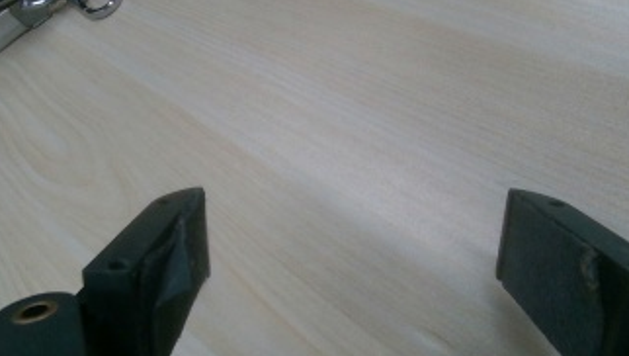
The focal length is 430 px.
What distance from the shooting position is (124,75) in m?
0.214

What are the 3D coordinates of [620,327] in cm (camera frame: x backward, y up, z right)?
(-6.5, -2.3, 4.7)

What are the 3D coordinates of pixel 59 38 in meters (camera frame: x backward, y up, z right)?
(-0.248, 0.082, -0.150)

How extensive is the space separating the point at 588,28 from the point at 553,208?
0.098 metres

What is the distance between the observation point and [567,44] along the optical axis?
0.478 ft

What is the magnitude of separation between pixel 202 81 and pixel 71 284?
101 mm

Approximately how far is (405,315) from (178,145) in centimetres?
11.6

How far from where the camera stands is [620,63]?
0.137 metres

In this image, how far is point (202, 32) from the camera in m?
0.209

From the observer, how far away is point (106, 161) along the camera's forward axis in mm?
191

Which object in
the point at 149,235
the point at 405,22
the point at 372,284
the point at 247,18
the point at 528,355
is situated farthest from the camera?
the point at 247,18

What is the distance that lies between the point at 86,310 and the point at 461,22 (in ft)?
0.512

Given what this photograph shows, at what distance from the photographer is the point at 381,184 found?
0.145 metres

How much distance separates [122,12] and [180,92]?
8.4 centimetres

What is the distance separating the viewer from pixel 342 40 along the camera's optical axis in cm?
17.8

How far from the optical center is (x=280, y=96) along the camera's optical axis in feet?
0.576

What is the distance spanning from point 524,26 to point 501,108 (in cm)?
3.6

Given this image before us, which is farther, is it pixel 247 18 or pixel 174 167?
pixel 247 18

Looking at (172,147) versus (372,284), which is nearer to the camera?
(372,284)

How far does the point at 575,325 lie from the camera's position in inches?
2.87

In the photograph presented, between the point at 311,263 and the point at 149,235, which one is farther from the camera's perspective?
the point at 311,263

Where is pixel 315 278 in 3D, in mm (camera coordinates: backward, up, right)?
(-138, -33, 0)

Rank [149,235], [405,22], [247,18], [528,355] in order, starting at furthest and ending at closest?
[247,18], [405,22], [528,355], [149,235]
